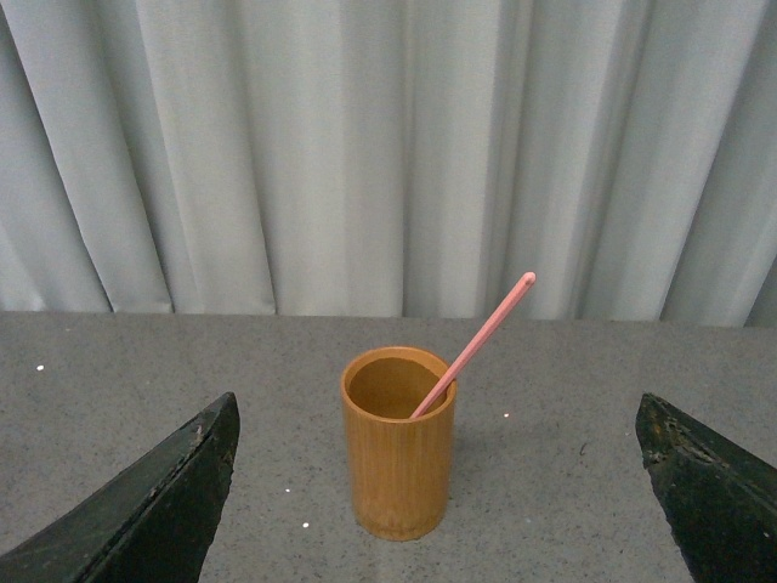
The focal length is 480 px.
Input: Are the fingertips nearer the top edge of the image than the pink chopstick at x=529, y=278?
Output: no
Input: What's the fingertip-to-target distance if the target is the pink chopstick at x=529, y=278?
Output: 0.214 m
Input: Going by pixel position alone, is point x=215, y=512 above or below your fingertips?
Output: below
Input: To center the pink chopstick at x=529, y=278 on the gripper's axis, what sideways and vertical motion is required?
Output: right 0.078 m, down 0.069 m
